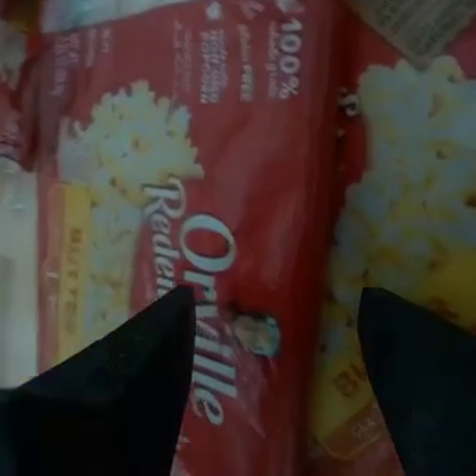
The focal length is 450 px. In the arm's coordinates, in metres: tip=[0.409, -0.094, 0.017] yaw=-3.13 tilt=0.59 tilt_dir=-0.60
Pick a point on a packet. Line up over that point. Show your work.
Packet: pixel (188, 142)
Spot straight below the gripper: (283, 309)
Offset right in the picture ~ -0.025 m
Offset up in the picture ~ 0.042 m
Picture right, in the arm's axes = (cos(yaw), sin(yaw)) = (cos(-3.13), sin(-3.13)) = (-1.000, -0.012)
Picture up, in the arm's axes = (-sin(yaw), cos(yaw)) = (0.012, -1.000)
Move = offset right * picture right + offset up * picture up = -0.025 * (-1.000, -0.012) + 0.042 * (0.012, -1.000) = (0.026, -0.042) m
Target = tip + move = (0.409, -0.094) + (0.026, -0.042) = (0.435, -0.136) m
Length of the move = sqrt(0.026**2 + (-0.042)**2) = 0.049 m
Lined up before moving (within 0.02 m)? 0.049 >= 0.02, so no
